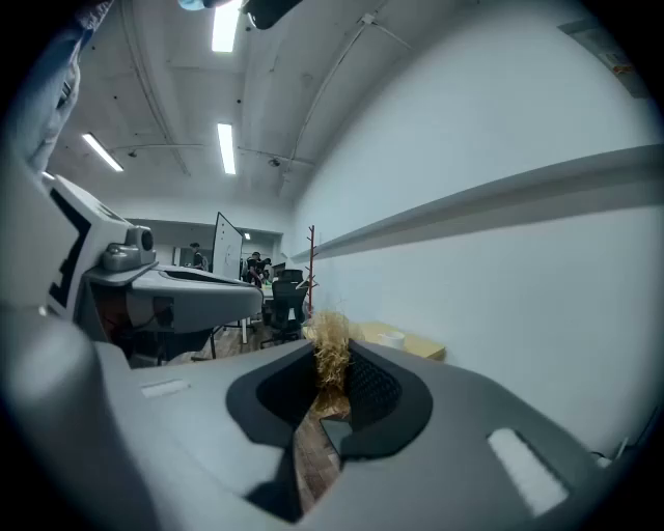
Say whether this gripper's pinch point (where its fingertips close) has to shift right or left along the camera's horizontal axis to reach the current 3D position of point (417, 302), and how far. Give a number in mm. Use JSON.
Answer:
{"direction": "right", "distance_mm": 516}

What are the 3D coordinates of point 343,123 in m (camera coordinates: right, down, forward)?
(0.124, -1.751, 1.586)

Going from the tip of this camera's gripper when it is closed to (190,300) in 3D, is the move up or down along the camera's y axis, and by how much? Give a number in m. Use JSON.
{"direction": "up", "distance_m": 0.031}

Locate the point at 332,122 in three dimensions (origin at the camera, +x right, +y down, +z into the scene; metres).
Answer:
(-0.021, -1.883, 1.689)

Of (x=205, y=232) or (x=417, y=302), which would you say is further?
(x=205, y=232)

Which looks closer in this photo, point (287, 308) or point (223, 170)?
point (287, 308)

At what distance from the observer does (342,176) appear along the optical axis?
151.8 centimetres

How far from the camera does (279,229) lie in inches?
145.31

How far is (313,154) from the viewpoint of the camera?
2303mm

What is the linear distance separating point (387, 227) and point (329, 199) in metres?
0.932

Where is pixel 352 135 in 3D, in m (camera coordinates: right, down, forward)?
(0.194, -1.363, 1.394)

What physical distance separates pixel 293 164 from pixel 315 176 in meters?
0.675

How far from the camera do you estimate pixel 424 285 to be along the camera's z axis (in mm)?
840

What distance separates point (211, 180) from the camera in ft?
9.711

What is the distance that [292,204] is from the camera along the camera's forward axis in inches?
151.39

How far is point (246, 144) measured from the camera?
2.011 m

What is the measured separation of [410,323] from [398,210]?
702 millimetres

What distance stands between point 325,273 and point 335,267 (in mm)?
301

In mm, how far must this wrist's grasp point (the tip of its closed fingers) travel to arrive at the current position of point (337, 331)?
17

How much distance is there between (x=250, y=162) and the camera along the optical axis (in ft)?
8.515

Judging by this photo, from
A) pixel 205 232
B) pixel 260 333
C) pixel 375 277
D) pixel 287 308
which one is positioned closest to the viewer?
pixel 375 277

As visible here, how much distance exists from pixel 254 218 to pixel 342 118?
112.11 inches

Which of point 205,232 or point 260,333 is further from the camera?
point 205,232

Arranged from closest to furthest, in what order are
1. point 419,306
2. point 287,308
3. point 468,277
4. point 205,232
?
point 468,277 < point 419,306 < point 287,308 < point 205,232

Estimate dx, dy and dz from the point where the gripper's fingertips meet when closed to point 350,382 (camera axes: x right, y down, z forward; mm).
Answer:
(18, 25, -19)

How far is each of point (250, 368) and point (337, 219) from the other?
158.4 cm

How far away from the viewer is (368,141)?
113.9 cm
